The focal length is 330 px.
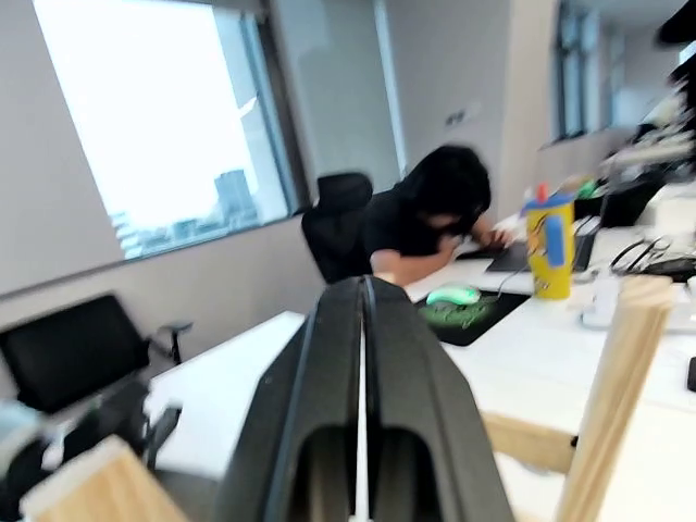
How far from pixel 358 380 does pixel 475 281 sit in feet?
2.933

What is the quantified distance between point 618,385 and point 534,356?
0.443 metres

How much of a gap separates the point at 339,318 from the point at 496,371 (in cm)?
50.5

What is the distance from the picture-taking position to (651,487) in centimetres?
28.9

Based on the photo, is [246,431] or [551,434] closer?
[246,431]

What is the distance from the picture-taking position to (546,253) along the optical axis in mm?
660

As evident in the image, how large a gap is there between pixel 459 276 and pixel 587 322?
0.412 meters

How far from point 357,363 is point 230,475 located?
28 mm

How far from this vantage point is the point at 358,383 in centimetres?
6.4

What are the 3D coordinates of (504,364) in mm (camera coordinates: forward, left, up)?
(518, -234, -140)

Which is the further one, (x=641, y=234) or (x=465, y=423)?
(x=641, y=234)

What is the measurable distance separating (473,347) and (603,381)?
47.6cm

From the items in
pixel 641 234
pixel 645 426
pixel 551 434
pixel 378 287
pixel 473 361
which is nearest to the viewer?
pixel 378 287

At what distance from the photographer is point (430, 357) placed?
66mm

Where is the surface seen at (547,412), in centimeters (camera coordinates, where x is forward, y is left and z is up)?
(40.3, -23.5, -16.7)

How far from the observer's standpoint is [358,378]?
6.4cm

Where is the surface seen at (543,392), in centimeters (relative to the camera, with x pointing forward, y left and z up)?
(43.9, -25.0, -15.5)

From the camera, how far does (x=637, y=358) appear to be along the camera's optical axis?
0.122 m

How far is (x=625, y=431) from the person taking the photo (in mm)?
133

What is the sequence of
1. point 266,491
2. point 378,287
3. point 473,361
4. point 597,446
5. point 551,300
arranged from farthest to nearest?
point 551,300
point 473,361
point 597,446
point 378,287
point 266,491

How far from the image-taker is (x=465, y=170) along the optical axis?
1.002 m

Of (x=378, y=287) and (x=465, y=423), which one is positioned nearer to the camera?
(x=465, y=423)

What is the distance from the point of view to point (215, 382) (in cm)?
69.5
